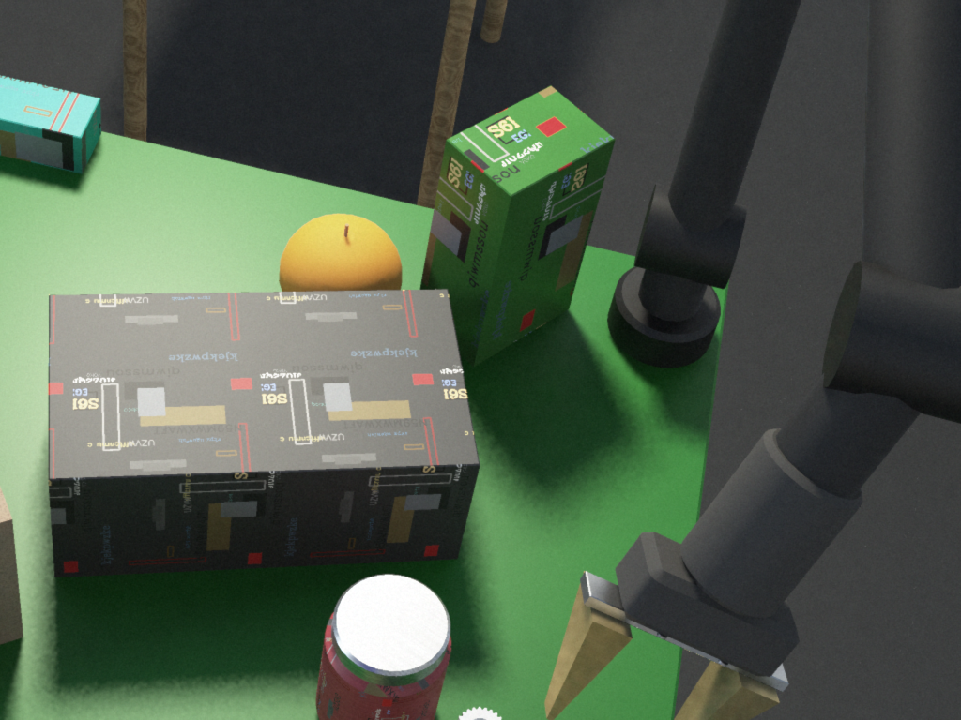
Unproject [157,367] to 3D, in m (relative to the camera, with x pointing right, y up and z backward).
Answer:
(-0.190, -0.004, -1.056)

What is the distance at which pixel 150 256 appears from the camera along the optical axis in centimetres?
124.5

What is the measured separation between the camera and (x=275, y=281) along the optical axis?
124.7 cm

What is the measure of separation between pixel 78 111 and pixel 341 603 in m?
0.477

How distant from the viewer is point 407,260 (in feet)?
4.192

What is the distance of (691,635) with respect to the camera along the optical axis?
0.818 metres

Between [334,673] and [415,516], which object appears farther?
[415,516]

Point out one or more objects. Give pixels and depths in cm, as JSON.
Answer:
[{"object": "box", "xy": [255, 430], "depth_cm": 103.7}]

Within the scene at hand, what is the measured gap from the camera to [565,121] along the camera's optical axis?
1.148 m

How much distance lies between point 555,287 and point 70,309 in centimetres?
33.4

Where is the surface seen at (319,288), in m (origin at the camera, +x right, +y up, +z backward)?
(-0.105, 0.047, -1.170)

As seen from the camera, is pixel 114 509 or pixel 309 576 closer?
pixel 114 509

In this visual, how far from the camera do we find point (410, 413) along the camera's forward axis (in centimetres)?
106.1

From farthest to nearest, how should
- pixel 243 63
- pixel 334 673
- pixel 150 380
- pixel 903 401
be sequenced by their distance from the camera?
pixel 243 63, pixel 150 380, pixel 334 673, pixel 903 401

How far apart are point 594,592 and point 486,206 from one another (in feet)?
1.202

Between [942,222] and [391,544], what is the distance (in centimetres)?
44.8

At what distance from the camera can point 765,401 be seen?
214.6cm

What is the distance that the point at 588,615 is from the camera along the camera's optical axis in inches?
32.30
